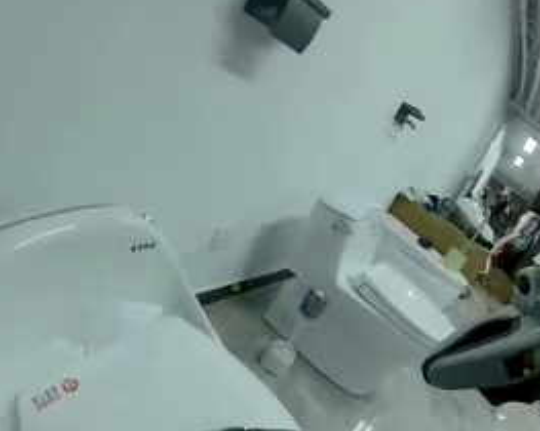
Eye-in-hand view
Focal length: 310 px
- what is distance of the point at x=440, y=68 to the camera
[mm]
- The camera sees the point at x=440, y=68 at a depth of 1706 mm.
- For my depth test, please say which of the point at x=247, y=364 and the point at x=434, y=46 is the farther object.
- Of the two, the point at x=247, y=364 and the point at x=434, y=46, the farther is the point at x=434, y=46.
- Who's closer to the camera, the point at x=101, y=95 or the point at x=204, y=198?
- Of the point at x=101, y=95 and the point at x=204, y=198, the camera is closer to the point at x=101, y=95.
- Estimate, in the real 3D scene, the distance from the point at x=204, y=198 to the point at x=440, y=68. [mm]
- A string stretched from the point at x=204, y=198 to the point at x=440, y=68 would measure 1645 mm.
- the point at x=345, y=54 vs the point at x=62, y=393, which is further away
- Of the point at x=345, y=54 and the point at x=62, y=393, the more distant from the viewpoint is the point at x=345, y=54.
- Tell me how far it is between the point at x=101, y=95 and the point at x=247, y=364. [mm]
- A straight line from the point at x=101, y=95 to the point at x=247, y=364 would be 991 mm long.
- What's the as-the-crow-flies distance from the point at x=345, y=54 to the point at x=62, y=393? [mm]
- The distance of the point at x=345, y=54 from the point at x=62, y=393 is about 1210 mm.
